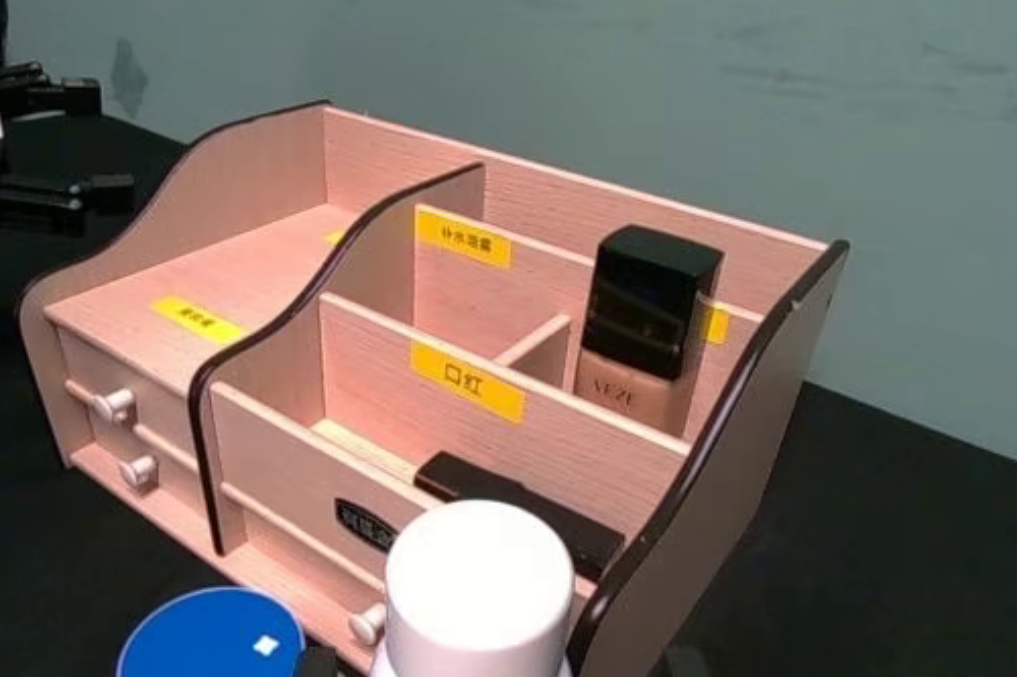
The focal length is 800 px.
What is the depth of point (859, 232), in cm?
44.0
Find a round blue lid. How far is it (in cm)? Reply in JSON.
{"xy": [208, 665], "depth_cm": 23.3}
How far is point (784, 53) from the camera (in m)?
0.424
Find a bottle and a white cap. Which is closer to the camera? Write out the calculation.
Bottle: pixel (651, 293), depth ≈ 26.3 cm
White cap: pixel (479, 570), depth ≈ 15.0 cm
Comparison: 15.0 < 26.3
Closer to the camera: white cap
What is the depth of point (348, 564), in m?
0.283
